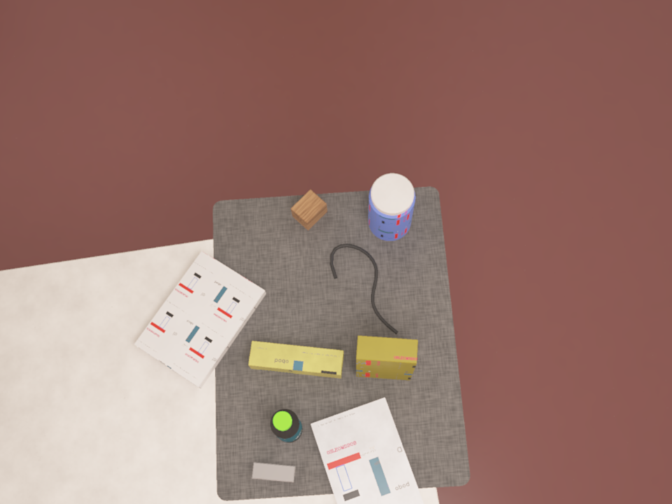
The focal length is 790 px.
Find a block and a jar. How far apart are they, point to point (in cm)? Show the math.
Block: pixel (309, 209), depth ≈ 150.5 cm
Jar: pixel (390, 206), depth ≈ 139.3 cm
Gap across the image ≈ 14.8 cm
Depth gap = 150.5 - 139.3 = 11.2 cm
Distance = √(gap across the image² + depth gap²) = √(14.8² + 11.2²) = 18.6 cm
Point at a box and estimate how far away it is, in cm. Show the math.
Position in the image: (386, 358)
Opposite edges: (356, 356), (417, 360)
Size in the image = √((417 - 356)² + (360 - 356)²) = 61 px
Physical size ≈ 9.8 cm
Depth = focal length × physical size / size in the image = 790 × 9.8 / 61 = 126.9 cm
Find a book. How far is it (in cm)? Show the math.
Position in the image: (200, 319)
Opposite edges: (167, 366), (233, 271)
Size in the image = √((233 - 167)² + (366 - 271)²) = 116 px
Physical size ≈ 21.2 cm
Depth = focal length × physical size / size in the image = 790 × 21.2 / 116 = 144.4 cm
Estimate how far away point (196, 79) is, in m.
2.646
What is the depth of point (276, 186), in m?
2.517
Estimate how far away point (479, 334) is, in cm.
235.2
